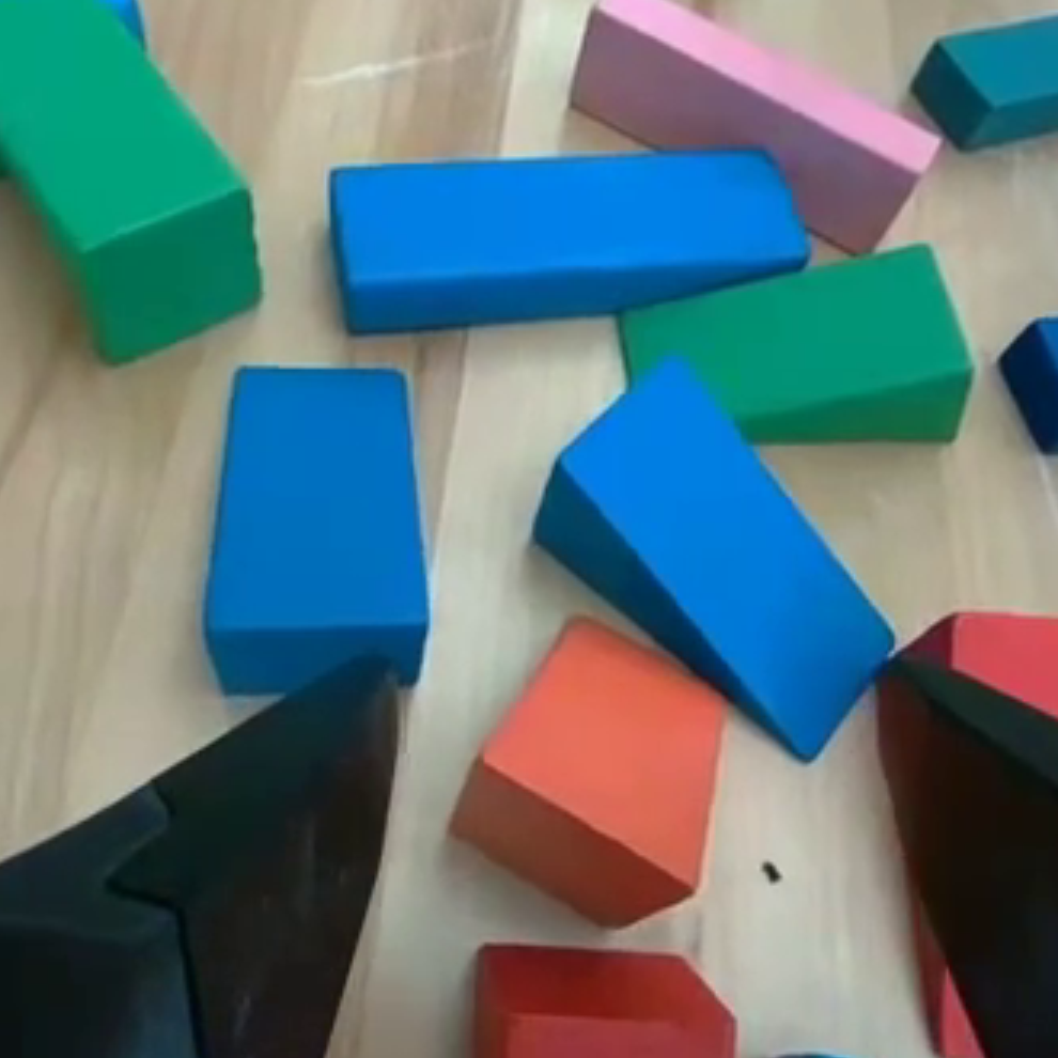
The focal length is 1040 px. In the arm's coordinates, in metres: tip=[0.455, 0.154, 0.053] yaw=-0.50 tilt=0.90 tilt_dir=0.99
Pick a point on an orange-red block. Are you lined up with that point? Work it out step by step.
Orange-red block: at (597, 774)
Where the gripper would land if lowered vertically: (608, 757)
Gap right in the picture ≈ -0.002 m
Gap up in the picture ≈ -0.003 m
Picture right, in the arm's axes = (cos(yaw), sin(yaw)) = (cos(-0.50), sin(-0.50)) = (0.878, -0.479)
Picture up, in the arm's axes = (-sin(yaw), cos(yaw)) = (0.479, 0.878)
Move = gap right · picture right + gap up · picture up = -0.002 · (0.878, -0.479) + (-0.003) · (0.479, 0.878) = (-0.003, -0.002) m
Goal = tip + move = (0.455, 0.154) + (-0.003, -0.002) = (0.452, 0.152) m
Length of the move = √((-0.003)² + (-0.002)²) = 0.004 m
Lined up (within 0.02 m)? 0.004 < 0.02, so yes
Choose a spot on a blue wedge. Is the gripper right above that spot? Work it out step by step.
Blue wedge: at (713, 559)
Where the gripper would land if lowered vertically: (608, 757)
Gap right in the picture ≈ 0.020 m
Gap up in the picture ≈ 0.037 m
Picture right, in the arm's axes = (cos(yaw), sin(yaw)) = (cos(-0.50), sin(-0.50)) = (0.878, -0.479)
Picture up, in the arm's axes = (-sin(yaw), cos(yaw)) = (0.479, 0.878)
Move = gap right · picture right + gap up · picture up = 0.020 · (0.878, -0.479) + 0.037 · (0.479, 0.878) = (0.035, 0.023) m
Goal = tip + move = (0.455, 0.154) + (0.035, 0.023) = (0.490, 0.177) m
Length of the move = √(0.035² + 0.023²) = 0.042 m
Lined up (within 0.02 m)? 0.042 ≥ 0.02, so no
